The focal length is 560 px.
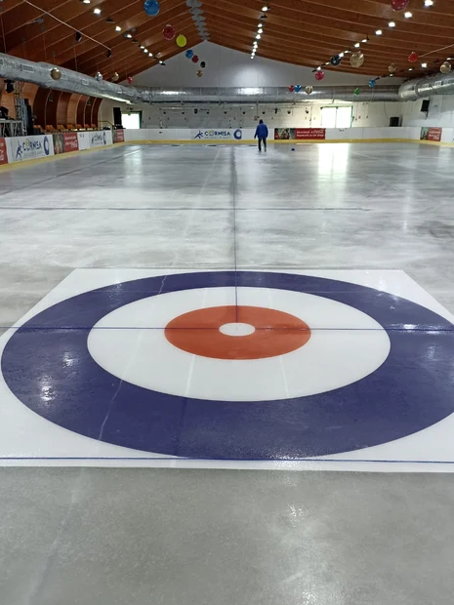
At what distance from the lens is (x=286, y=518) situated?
2393 mm

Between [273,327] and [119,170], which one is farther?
[119,170]

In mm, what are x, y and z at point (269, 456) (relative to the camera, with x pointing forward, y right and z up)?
(2882, 220, -789)

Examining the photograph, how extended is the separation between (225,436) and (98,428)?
28.2 inches

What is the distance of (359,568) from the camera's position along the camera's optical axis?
6.94 feet

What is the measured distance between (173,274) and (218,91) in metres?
42.8

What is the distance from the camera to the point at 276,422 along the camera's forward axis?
3.24 meters

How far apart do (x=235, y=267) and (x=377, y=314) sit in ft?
7.02

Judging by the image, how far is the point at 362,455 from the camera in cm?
289

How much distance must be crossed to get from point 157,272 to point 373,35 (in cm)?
2815

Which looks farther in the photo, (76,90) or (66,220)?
(76,90)

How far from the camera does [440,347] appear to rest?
4.34 metres

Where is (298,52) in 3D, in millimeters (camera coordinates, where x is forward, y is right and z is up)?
(40308, 5082, 17862)

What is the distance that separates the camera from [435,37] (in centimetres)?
2956

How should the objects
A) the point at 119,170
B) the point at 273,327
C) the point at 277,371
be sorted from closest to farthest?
the point at 277,371 < the point at 273,327 < the point at 119,170

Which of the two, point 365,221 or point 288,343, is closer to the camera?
point 288,343

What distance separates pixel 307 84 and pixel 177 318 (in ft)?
155

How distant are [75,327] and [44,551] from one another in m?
2.76

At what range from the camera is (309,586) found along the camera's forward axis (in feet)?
6.63

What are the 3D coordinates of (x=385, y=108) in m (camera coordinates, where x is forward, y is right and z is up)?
(50.15, 14.02, 17.18)

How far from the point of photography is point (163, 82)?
48143 mm

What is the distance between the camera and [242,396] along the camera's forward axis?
11.6 feet

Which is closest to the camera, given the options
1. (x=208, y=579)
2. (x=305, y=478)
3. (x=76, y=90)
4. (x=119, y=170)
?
(x=208, y=579)
